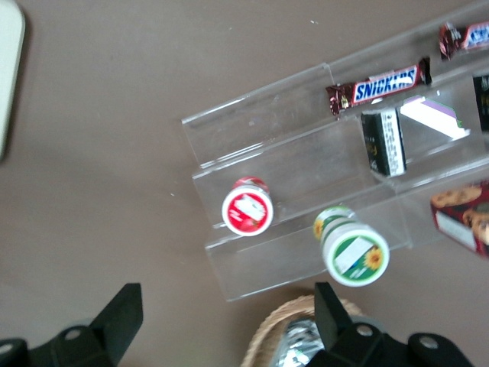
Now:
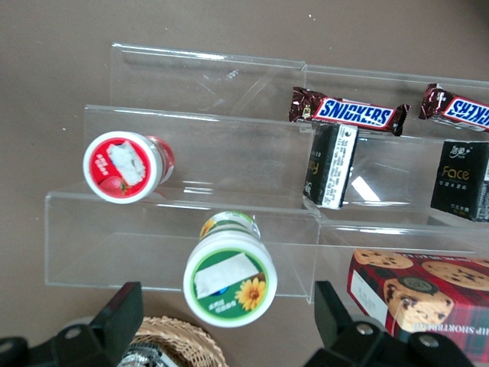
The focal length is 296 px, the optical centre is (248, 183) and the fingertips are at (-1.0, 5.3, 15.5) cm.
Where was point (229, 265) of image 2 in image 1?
[352, 247]
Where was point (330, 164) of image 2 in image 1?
[385, 144]
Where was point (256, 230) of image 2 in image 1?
[352, 214]
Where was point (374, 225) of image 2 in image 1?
[440, 171]
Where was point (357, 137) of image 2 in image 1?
[397, 114]
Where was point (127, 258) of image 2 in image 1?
[270, 266]
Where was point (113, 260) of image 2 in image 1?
[263, 271]
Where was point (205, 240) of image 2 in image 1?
[329, 238]
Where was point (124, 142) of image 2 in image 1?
[243, 196]
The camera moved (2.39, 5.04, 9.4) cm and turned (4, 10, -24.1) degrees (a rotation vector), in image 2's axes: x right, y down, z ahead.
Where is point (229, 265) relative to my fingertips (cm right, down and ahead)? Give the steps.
Same point in image 1: (352, 247)
Lens distortion: small, but the shift is too small to rely on once the turn is undone
Estimated depth ≈ 16.9 cm
Right of the camera = (x − centre x) × depth ÷ focal length = (229 − 248) × 16.9 ÷ 296 = -1.1 cm
Down from the camera = (y − centre y) × depth ÷ focal length = (265 − 183) × 16.9 ÷ 296 = 4.7 cm
From the fingertips = (right, down, depth) − fingertips = (-1.1, 4.7, 16.9) − (-1.0, 5.3, 15.5) = (-0.1, -0.6, 1.4) cm
Between the fingers? maybe
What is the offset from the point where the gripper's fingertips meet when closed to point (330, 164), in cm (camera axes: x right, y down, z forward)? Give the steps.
Same point in image 1: (385, 144)
Lens distortion: small
With the camera's turn undone = (385, 144) rotated by (-4, -10, 24.1) degrees = (327, 211)
Shift in y = 211 − 164 = 47 px
Pixels from centre = 211 − 183 = 28 px
Depth = (focal length × move down − pixels from centre × move ahead) ÷ shift = (296 × 5.04 − 28 × 9.4) ÷ 47 = (1491.84 − 263.2) ÷ 47 = 1228.64 ÷ 47 = 26.1 cm
Right of the camera = (x − centre x) × depth ÷ focal length = (330 − 248) × 26.1 ÷ 296 = 7.2 cm
Down from the camera = (y − centre y) × depth ÷ focal length = (164 − 183) × 26.1 ÷ 296 = -1.7 cm
From the fingertips = (right, down, depth) − fingertips = (7.2, -1.7, 26.1) − (-1.0, 5.3, 15.5) = (8.2, -7.0, 10.6) cm
Between the fingers? no
